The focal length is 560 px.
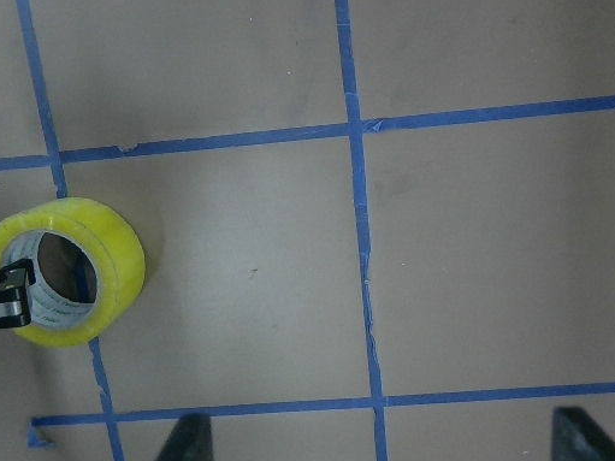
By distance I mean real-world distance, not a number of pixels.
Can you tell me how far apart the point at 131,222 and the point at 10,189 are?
10.5 centimetres

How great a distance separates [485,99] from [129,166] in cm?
28.8

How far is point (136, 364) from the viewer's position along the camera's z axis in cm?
50.9

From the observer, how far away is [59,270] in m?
0.49

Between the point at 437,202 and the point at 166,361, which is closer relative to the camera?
the point at 437,202

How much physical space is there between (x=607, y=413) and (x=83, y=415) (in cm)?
47.1

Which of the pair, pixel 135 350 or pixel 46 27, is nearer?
pixel 46 27

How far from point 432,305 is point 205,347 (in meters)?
0.20

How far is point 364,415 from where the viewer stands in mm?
499

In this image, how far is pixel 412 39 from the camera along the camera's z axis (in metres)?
0.41

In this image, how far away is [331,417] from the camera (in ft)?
1.65

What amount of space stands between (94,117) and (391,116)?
0.775ft

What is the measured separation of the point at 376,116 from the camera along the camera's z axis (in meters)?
0.43

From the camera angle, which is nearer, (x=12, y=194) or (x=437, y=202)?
(x=437, y=202)

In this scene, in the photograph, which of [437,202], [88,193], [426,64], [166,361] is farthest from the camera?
[166,361]

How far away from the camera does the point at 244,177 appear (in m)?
0.45

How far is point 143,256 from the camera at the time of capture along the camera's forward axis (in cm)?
47.7

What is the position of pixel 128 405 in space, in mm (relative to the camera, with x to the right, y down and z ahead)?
(-163, 159, 522)

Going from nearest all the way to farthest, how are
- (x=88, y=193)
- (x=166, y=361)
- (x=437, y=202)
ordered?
1. (x=437, y=202)
2. (x=88, y=193)
3. (x=166, y=361)

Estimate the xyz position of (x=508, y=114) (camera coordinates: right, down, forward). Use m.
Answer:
(0.154, -0.089, 0.416)

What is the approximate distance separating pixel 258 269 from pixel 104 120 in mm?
171

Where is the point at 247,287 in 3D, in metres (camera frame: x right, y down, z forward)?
(-0.051, 0.048, 0.478)

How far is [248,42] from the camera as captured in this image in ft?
1.39
